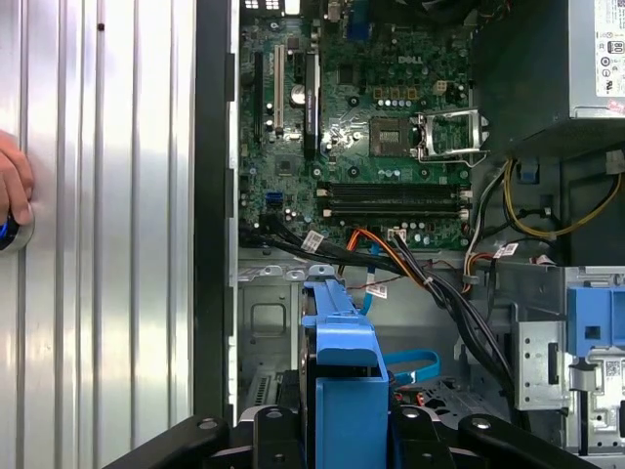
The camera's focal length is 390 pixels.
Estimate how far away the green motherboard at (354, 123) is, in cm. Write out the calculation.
Actual size ≈ 20.7 cm
Endpoints: (349, 234), (359, 41)
Apparent size = √((359 - 349)² + (234 - 41)²) = 193 px
Distance from the camera = focal length × actual size / apparent size = 390 × 20.7 / 193 = 41.8 cm
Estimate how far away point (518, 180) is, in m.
0.42
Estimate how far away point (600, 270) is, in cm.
26.0
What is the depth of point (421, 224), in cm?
39.7
